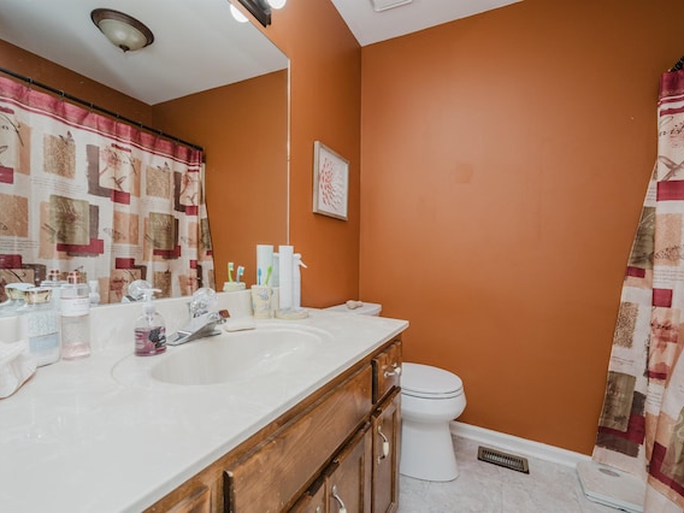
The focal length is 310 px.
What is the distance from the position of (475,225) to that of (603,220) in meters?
0.59

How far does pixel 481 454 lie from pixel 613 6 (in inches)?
90.9

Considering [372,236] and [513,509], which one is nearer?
[513,509]

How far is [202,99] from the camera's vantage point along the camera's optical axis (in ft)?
3.49

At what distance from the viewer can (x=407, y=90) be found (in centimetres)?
193

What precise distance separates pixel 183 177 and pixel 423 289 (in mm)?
1410

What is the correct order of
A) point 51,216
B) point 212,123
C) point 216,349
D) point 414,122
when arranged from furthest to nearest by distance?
point 414,122, point 212,123, point 216,349, point 51,216

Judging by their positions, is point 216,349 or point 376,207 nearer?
point 216,349

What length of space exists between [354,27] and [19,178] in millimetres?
1884

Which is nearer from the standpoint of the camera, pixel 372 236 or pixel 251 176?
pixel 251 176

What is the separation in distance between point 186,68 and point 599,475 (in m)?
2.36

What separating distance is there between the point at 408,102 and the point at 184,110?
1.38 m

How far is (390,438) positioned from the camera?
3.41 ft

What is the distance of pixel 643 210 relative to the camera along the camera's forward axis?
139 cm

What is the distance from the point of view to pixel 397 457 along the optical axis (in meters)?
1.11

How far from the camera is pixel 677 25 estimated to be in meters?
1.34

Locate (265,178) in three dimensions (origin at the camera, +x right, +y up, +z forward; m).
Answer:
(-0.31, 0.32, 1.31)

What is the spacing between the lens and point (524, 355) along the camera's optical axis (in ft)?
5.38

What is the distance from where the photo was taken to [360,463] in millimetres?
828

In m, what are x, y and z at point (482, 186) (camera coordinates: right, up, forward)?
(0.79, 0.40, 1.73)

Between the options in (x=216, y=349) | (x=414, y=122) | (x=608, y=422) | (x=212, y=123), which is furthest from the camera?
(x=414, y=122)

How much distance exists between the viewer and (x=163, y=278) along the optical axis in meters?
0.96

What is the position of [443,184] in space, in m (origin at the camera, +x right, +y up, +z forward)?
(0.61, 0.42, 1.83)
